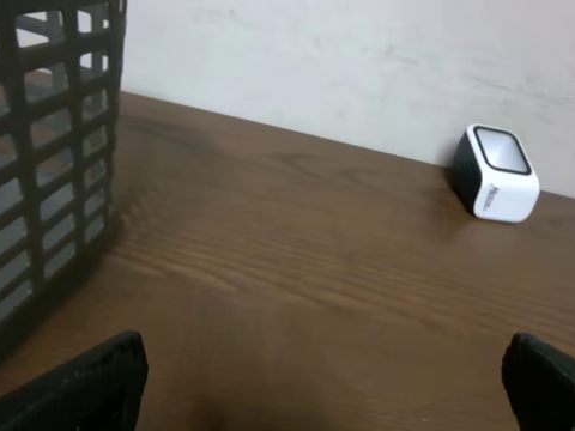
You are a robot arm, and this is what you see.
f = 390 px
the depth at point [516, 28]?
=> 481 mm
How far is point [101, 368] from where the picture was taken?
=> 81 mm
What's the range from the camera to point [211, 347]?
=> 275 mm
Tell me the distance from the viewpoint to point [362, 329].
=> 310 mm
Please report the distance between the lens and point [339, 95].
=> 564 mm
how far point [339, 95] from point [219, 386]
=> 439 mm
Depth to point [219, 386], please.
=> 253 mm
